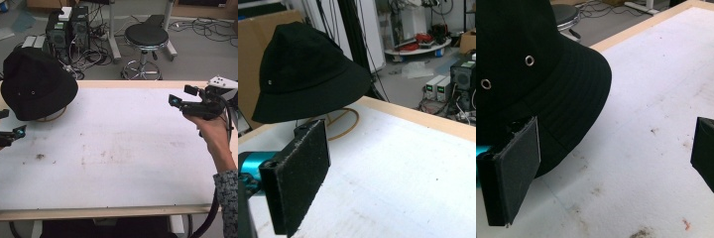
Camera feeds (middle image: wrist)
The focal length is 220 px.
<question>Give the depth of the distant hat at pixel (307, 69) relative to the camera.</question>
<answer>about 44.7 cm</answer>
<question>Need depth of the spot at pixel (443, 112) from the camera.</question>
<answer>about 162.2 cm</answer>
<question>Tell me: the spot at pixel (255, 65) or the spot at pixel (455, 29), which is nearer the camera?</question>
<answer>the spot at pixel (255, 65)</answer>
<question>What is the true 3D distance from the distant hat at pixel (307, 69) to the spot at pixel (448, 20)?</question>
<answer>about 337.8 cm</answer>
<question>Which sits in front relative to the camera, the spot at pixel (389, 221) or the spot at pixel (428, 139)?</question>
<answer>the spot at pixel (389, 221)</answer>
<question>Check whether the distance from the camera to the spot at pixel (448, 20) is below 730 cm. Answer yes or no.</question>
<answer>yes</answer>
